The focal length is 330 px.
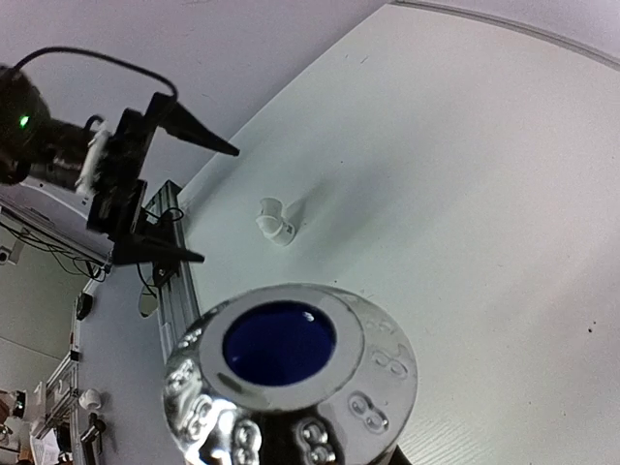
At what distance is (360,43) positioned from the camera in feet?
2.078

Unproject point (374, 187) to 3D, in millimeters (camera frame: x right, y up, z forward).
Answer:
(94, 61, 431)

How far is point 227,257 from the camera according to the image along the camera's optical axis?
1.814ft

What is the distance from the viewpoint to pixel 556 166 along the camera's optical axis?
0.288m

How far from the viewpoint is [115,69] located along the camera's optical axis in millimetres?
575

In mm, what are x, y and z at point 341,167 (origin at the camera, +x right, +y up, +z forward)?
(57, 98, 486)

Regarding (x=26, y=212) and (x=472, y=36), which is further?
(x=26, y=212)

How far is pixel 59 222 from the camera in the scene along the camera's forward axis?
2.381 ft

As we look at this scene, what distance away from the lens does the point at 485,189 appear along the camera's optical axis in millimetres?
332

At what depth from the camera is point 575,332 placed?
0.709ft

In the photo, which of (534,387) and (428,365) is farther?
(428,365)

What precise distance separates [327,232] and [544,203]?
0.893 ft

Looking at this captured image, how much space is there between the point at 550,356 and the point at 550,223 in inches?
5.15

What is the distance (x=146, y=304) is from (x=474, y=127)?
66.3 cm

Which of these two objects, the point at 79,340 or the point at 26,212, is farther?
the point at 79,340

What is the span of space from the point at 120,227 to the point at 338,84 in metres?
0.497

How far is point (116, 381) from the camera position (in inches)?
22.90

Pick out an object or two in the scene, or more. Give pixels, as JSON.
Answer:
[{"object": "tap", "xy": [292, 347]}]
